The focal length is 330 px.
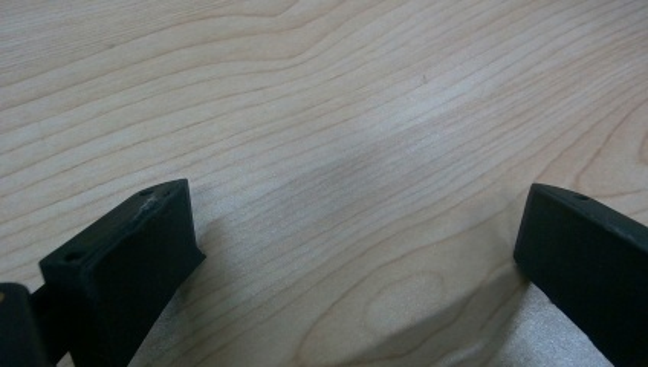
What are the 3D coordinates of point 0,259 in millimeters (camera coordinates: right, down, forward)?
(-94, 22, 96)

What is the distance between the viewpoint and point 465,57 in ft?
0.42

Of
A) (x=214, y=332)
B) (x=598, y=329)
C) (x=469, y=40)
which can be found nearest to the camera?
(x=598, y=329)

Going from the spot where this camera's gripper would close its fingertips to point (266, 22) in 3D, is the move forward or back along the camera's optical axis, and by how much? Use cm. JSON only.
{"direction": "forward", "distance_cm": 2.2}

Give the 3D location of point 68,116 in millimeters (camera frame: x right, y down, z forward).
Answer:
(-90, -24, 116)

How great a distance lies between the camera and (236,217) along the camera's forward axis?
0.10 metres

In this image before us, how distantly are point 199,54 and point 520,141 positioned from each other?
12.2 cm

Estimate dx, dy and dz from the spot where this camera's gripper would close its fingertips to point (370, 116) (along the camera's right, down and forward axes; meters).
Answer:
(0.007, -0.031, 0.003)

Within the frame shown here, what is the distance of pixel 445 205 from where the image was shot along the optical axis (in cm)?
10.3

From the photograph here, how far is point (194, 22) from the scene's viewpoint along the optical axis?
0.444 feet

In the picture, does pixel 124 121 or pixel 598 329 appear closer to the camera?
pixel 598 329

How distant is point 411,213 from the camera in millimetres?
102

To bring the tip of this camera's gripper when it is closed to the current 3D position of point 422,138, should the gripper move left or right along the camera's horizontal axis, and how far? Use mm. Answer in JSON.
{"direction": "right", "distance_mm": 24}

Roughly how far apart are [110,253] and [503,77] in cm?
13.5

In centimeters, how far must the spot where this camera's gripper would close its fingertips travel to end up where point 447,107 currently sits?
4.9

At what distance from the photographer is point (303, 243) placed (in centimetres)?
9.8

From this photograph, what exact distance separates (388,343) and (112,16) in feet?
0.53

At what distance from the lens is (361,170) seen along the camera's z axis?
108mm

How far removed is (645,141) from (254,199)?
0.13m

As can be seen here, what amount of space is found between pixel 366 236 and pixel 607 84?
0.11 meters

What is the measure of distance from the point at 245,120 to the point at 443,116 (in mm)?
70

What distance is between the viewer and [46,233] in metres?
0.10

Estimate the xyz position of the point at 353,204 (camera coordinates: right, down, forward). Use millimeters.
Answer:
(9, 6, 103)

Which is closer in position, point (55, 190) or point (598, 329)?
point (598, 329)

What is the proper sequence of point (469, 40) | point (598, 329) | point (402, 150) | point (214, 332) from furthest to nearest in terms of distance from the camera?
point (469, 40) > point (402, 150) > point (214, 332) > point (598, 329)

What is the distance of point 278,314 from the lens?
0.09 metres
